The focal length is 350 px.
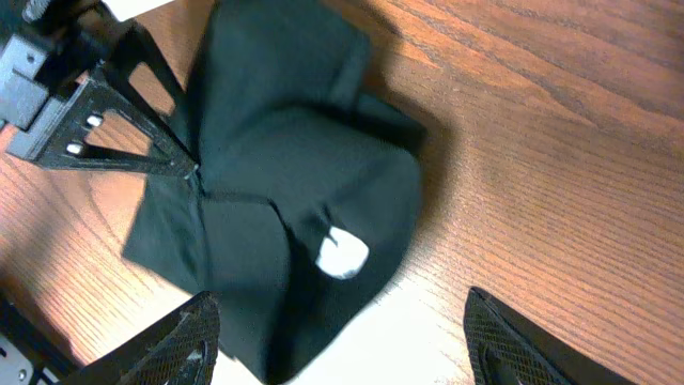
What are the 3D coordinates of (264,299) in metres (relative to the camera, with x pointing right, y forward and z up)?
(-0.053, 0.245, -0.077)

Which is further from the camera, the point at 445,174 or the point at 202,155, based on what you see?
the point at 202,155

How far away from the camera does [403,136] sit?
0.797ft

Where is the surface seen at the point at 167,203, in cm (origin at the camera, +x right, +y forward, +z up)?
(-14.6, 29.4, -1.1)

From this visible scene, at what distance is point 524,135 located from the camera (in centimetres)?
22.3

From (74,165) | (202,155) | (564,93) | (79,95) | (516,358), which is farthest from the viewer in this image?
(202,155)

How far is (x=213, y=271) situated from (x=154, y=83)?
17.5cm

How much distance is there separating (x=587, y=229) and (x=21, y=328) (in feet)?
1.682

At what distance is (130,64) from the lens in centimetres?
23.2

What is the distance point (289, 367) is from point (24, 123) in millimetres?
214

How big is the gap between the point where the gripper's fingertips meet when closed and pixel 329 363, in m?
0.190

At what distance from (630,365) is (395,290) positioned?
0.465ft

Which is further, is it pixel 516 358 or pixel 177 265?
pixel 177 265

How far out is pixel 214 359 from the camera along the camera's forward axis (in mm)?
93

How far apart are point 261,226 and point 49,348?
29.0cm

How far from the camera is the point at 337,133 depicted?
226 millimetres

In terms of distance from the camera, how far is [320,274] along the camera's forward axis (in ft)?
0.811

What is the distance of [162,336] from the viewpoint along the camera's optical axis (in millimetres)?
68

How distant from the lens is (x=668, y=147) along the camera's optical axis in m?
0.200

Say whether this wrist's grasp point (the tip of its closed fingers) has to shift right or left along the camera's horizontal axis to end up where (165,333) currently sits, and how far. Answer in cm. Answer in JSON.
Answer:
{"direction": "left", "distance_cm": 3.5}

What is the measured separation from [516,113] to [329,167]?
127mm

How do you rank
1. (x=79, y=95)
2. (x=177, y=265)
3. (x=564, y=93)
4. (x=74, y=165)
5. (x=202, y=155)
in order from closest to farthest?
(x=79, y=95) < (x=74, y=165) < (x=564, y=93) < (x=202, y=155) < (x=177, y=265)

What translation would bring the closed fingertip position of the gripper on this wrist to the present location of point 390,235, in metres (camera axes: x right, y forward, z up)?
(0.034, 0.135, 0.005)

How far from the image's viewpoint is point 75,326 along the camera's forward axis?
1.115 feet

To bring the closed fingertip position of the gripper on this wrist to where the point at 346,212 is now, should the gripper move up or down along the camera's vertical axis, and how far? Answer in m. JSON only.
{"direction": "up", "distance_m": 0.021}

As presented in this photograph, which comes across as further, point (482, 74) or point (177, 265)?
point (177, 265)

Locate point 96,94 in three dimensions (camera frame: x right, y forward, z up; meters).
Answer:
(-0.120, 0.170, 0.048)
